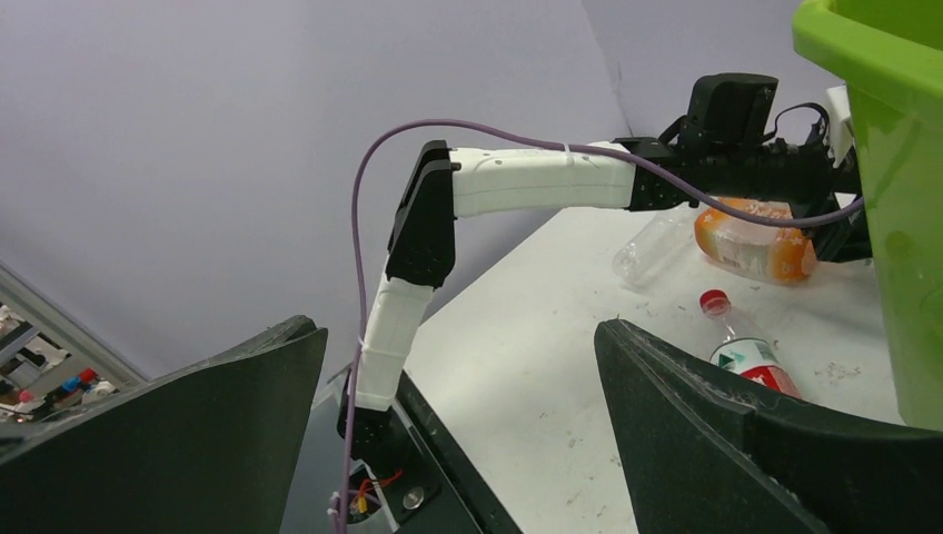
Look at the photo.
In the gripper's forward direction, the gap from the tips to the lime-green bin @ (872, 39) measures 5.6 inches.
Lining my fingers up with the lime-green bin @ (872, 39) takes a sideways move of 7.6 inches right.
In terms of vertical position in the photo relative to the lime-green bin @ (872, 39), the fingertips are further down.
